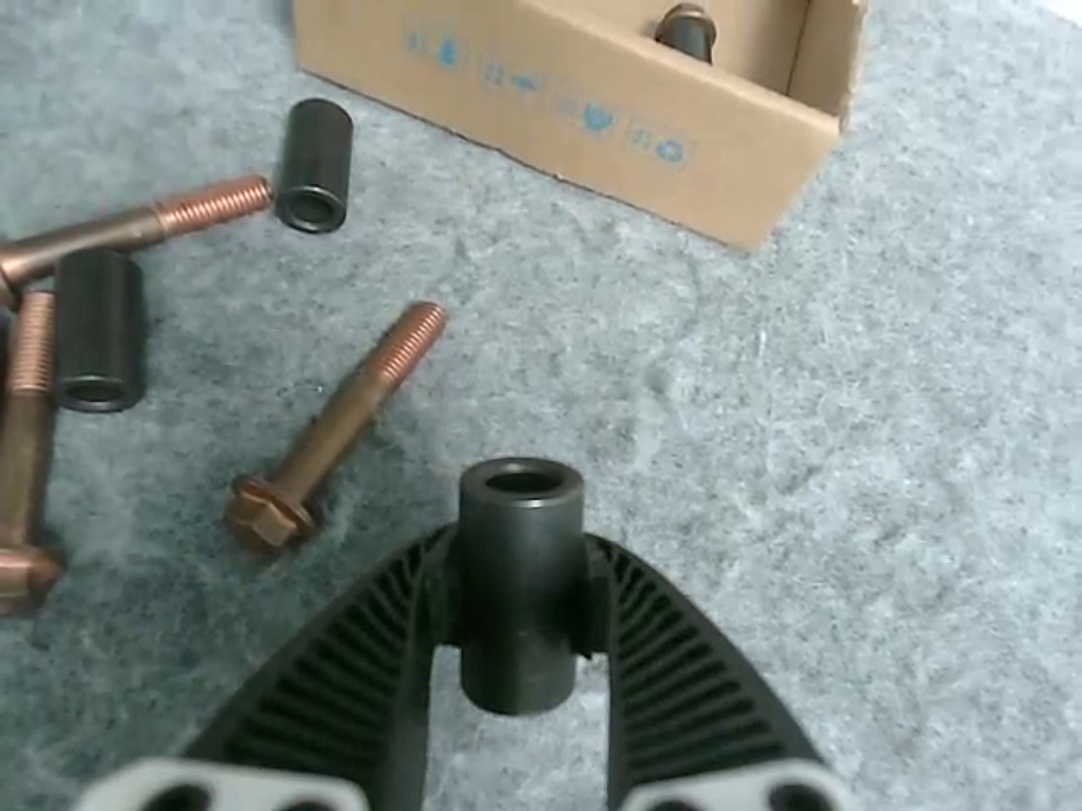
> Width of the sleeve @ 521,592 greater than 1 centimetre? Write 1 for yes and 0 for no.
1
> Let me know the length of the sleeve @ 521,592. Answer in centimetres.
My estimate is 4.1 centimetres.
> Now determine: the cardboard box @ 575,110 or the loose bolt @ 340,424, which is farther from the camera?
Looks like the cardboard box.
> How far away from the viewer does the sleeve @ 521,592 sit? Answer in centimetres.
The depth is 11.7 centimetres.
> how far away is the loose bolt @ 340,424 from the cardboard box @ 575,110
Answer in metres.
0.108 metres or so.
